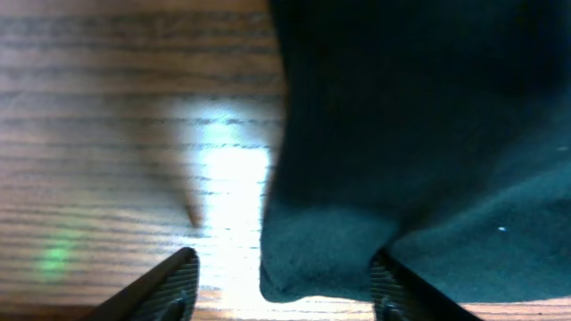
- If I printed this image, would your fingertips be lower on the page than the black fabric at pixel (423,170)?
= yes
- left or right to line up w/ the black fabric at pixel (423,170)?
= right
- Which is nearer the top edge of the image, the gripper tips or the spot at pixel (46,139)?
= the spot at pixel (46,139)
